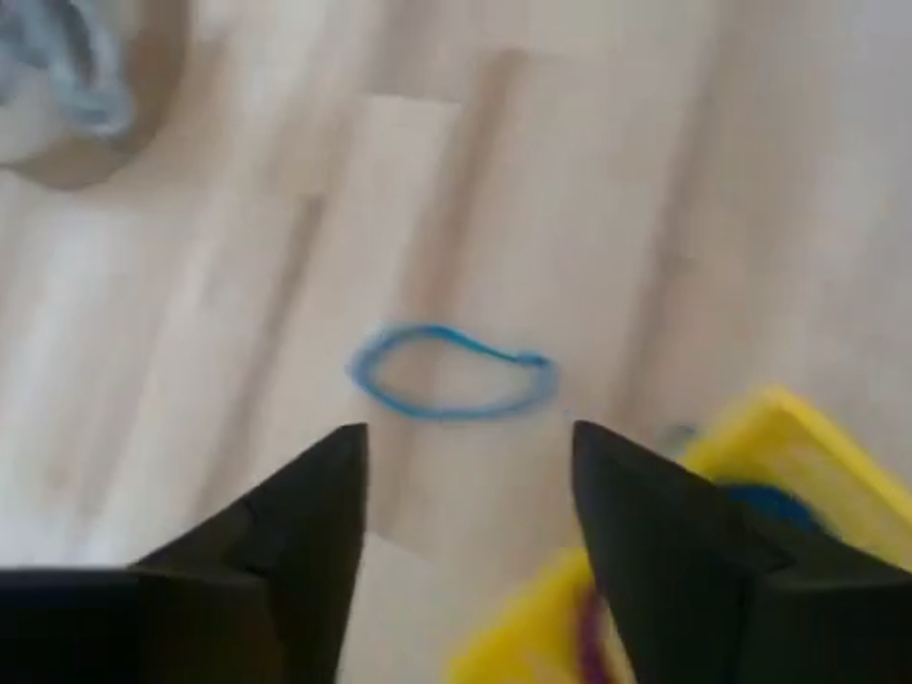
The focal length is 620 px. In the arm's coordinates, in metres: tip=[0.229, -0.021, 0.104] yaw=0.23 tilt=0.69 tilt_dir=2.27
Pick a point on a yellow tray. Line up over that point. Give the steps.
Yellow tray: at (778, 447)
Where the gripper would land: (566, 482)
Gap right in the picture ≈ 0.060 m
Gap up in the picture ≈ 0.006 m
Picture right, in the arm's axes = (cos(yaw), sin(yaw)) = (cos(0.23), sin(0.23)) = (0.974, 0.228)
Picture up, in the arm's axes = (-sin(yaw), cos(yaw)) = (-0.228, 0.974)
Move = gap right × picture right + gap up × picture up = 0.060 × (0.974, 0.228) + 0.006 × (-0.228, 0.974) = (0.057, 0.020) m
New position = tip + move = (0.229, -0.021) + (0.057, 0.020) = (0.286, -0.001) m
Length of the move = √(0.057² + 0.020²) = 0.060 m
Lined up before moving (within 0.02 m)? 0.060 ≥ 0.02, so no
